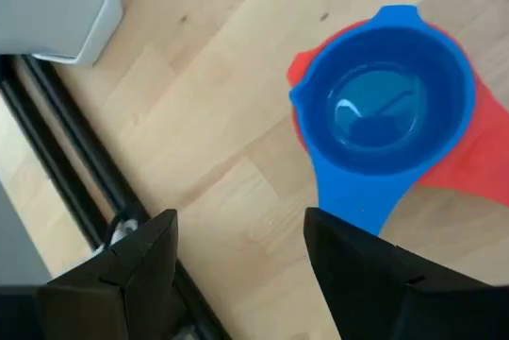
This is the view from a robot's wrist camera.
<question>Pretend the robot grabs the blue measuring cup at (380, 94) and brings it to the red cup at (477, 156). Does the gripper carry it left or right in the frame?</question>
<answer>Right.</answer>
<question>In the photo, compared with the red cup at (477, 156), is the blue measuring cup at (380, 94) down or up?</question>
<answer>Up.</answer>
